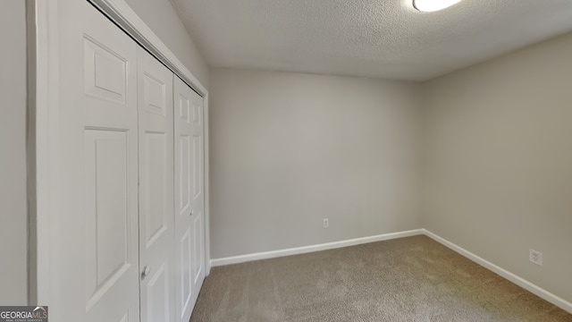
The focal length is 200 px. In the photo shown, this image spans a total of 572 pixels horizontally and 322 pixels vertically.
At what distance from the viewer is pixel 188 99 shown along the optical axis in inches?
64.2

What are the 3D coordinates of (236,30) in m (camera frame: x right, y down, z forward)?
(-0.41, -1.07, 1.63)

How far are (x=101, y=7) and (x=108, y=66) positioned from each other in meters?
0.19

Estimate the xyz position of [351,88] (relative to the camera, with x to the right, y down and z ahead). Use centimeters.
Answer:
(92, -101, 278)

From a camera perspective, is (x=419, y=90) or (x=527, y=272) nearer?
(x=527, y=272)

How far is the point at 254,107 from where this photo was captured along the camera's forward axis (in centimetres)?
246

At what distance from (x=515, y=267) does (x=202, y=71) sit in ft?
12.5

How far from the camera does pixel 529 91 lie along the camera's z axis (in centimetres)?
191

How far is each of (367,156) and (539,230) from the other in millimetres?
1727

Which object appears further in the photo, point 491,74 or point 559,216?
point 491,74

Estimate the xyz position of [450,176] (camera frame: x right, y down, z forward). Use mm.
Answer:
(2247, 214, 2719)

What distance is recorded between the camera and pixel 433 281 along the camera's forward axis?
2082 mm

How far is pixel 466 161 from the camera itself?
2506 millimetres

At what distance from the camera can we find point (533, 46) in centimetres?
187

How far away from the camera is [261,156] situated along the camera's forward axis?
8.23 ft

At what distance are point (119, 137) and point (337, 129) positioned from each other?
242 centimetres

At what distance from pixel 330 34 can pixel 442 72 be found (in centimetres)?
198

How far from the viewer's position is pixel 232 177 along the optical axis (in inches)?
96.3

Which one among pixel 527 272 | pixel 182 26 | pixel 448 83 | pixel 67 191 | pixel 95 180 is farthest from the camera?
pixel 448 83

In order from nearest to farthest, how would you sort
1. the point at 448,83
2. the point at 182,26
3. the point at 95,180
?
the point at 95,180, the point at 182,26, the point at 448,83

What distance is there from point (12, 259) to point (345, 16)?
6.24 feet

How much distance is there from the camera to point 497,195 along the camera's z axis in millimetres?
2197

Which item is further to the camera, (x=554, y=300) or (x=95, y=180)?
(x=554, y=300)
